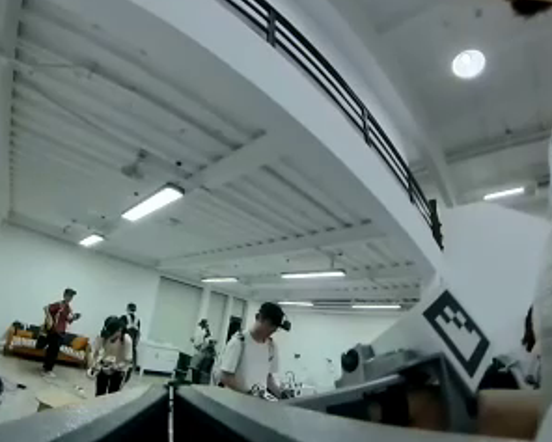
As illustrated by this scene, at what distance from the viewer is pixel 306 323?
6367 millimetres

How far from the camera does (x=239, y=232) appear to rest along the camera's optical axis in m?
4.22

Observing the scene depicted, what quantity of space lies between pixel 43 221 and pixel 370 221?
5.34 meters

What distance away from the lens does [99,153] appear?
243.6 centimetres

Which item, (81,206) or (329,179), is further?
(81,206)

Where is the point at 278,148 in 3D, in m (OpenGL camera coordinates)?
(0.034, 0.553, -2.205)

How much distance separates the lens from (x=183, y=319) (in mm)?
5213

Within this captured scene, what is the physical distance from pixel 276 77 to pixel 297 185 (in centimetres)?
144.7

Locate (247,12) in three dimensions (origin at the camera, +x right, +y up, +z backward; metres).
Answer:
(-0.110, 1.576, -1.934)

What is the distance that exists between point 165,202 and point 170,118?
36.90 inches

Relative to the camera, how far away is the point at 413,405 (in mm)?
152

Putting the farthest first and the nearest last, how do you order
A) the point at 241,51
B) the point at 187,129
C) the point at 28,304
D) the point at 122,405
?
the point at 28,304 > the point at 187,129 > the point at 241,51 > the point at 122,405

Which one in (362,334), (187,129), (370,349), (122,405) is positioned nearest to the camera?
(122,405)

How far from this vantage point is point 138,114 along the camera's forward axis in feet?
6.53

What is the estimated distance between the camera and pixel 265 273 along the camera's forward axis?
542.1cm

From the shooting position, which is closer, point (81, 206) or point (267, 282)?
point (81, 206)

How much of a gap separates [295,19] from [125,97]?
7.811 ft

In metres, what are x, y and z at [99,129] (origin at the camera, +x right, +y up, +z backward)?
(-1.486, 0.861, -2.105)

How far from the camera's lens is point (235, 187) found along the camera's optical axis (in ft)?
9.91

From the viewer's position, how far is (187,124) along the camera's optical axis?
2.12m

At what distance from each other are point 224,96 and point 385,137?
2642 millimetres

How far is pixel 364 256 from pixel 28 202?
5.63 meters
